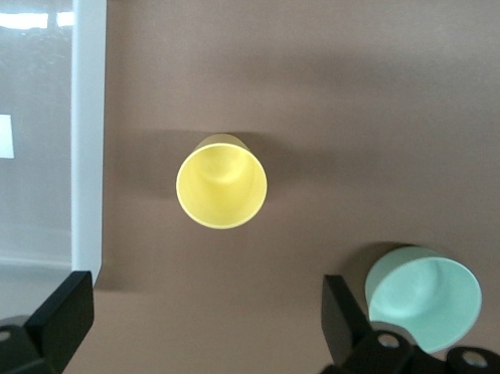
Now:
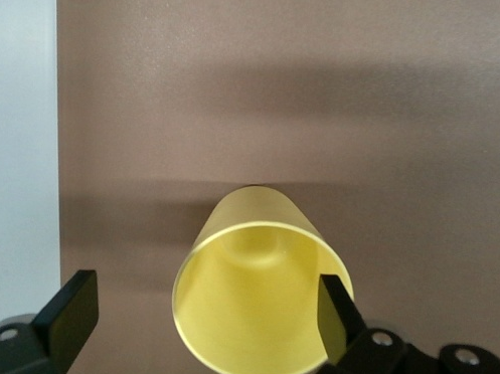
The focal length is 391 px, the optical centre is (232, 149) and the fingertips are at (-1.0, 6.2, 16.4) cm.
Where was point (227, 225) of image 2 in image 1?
[202, 146]
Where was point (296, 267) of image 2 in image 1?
[242, 181]
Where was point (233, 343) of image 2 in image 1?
[207, 212]
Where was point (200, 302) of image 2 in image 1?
[189, 193]
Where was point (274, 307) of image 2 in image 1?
[229, 199]
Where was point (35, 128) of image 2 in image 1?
[96, 98]
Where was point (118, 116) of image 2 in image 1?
[140, 90]
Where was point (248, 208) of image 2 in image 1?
[215, 140]
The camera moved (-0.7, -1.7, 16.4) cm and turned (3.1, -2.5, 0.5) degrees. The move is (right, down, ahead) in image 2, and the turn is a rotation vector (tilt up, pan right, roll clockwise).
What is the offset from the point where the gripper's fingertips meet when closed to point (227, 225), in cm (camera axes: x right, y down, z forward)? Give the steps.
Match in image 1: (202, 146)
Lens distortion: small
Corrected for the turn = (202, 146) rotated by (-3.1, 2.5, -0.5) degrees = (219, 167)
Parallax in y = 167 - 225 = -58 px
Pixels from centre = 167 - 149 = 18 px
Depth = (focal length * move down - pixels from centre * move ahead) / parallax = (391 * (-1.7) - 18 * 16.4) / (-58) = (-664.7 - 295.2) / (-58) = -959.9 / (-58) = 16.6 cm
Right of the camera = (x - centre x) * depth / focal length = (227 - 232) * 16.6 / 391 = -0.2 cm
Down from the camera = (y - centre y) * depth / focal length = (225 - 149) * 16.6 / 391 = 3.2 cm
From the fingertips = (right, down, depth) - fingertips = (-0.2, 3.2, 16.6) - (-1.0, 6.2, 16.4) = (0.8, -3.0, 0.2) cm
Is that point where the fingertips would close? no
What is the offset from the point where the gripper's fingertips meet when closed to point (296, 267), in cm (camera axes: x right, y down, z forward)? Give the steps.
Match in image 1: (242, 181)
Lens distortion: small
Corrected for the turn = (242, 181) rotated by (-3.1, 2.5, -0.5) degrees = (260, 202)
Parallax in y = 202 - 267 = -65 px
Pixels from centre = 202 - 149 = 53 px
Depth = (focal length * move down - pixels from centre * move ahead) / parallax = (391 * (-1.7) - 53 * 16.4) / (-65) = (-664.7 - 869.2) / (-65) = -1533.9 / (-65) = 23.6 cm
Right of the camera = (x - centre x) * depth / focal length = (296 - 232) * 23.6 / 391 = 3.9 cm
Down from the camera = (y - centre y) * depth / focal length = (267 - 149) * 23.6 / 391 = 7.1 cm
From the fingertips = (right, down, depth) - fingertips = (3.9, 7.1, 23.6) - (-1.0, 6.2, 16.4) = (4.9, 0.9, 7.2) cm
Is that point where the fingertips would close? no
